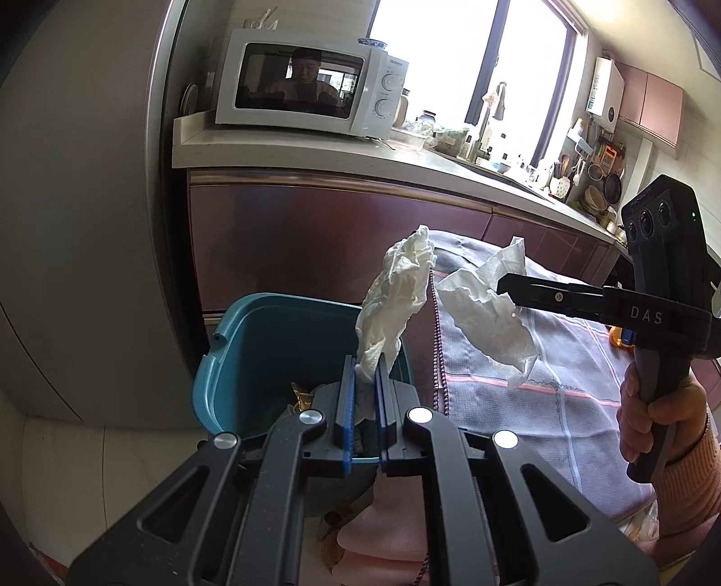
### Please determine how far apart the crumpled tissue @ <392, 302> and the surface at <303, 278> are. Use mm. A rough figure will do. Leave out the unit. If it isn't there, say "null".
489

